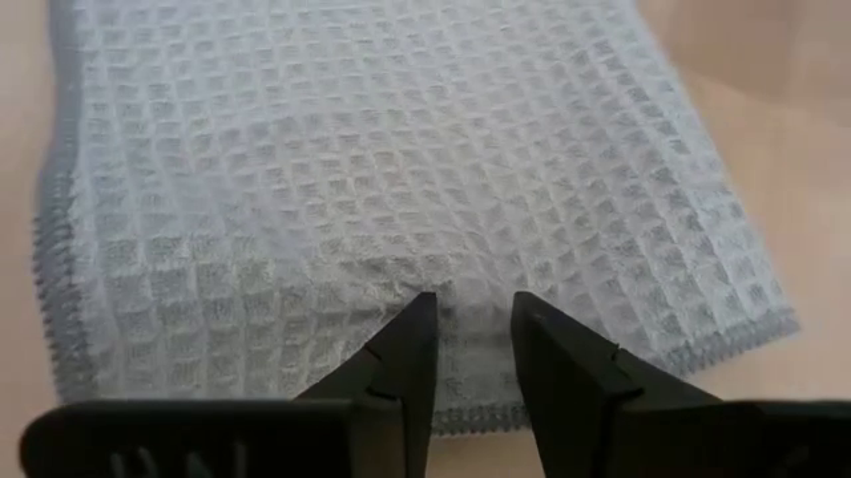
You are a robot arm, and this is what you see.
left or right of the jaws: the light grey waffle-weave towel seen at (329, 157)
Hmm, left.

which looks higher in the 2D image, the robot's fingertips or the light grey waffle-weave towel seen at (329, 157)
The light grey waffle-weave towel seen at (329, 157) is higher in the 2D image.

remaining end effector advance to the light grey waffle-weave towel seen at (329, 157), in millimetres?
I'd say 25 mm.

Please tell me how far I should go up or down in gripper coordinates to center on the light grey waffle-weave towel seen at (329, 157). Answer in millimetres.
Move 37 mm up.

